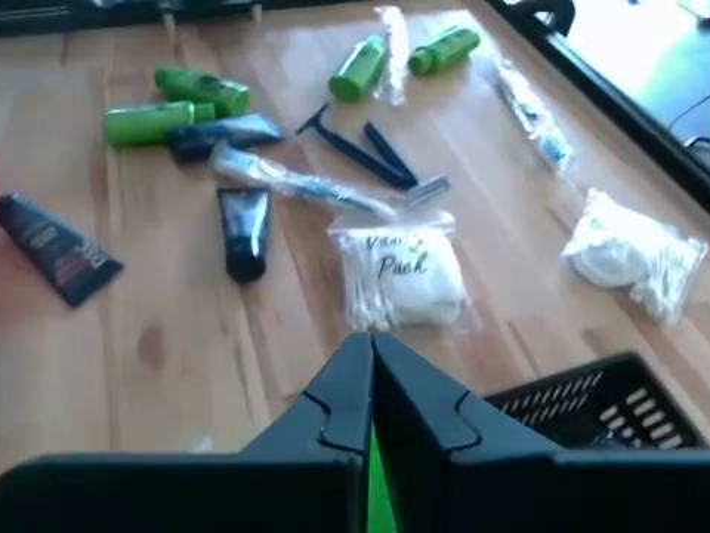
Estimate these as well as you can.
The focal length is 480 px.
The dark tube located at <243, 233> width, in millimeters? Approx. 33 mm
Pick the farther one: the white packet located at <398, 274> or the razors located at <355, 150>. The razors
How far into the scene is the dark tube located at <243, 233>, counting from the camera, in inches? Approx. 13.8 in
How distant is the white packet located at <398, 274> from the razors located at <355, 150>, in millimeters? Approx. 154 mm
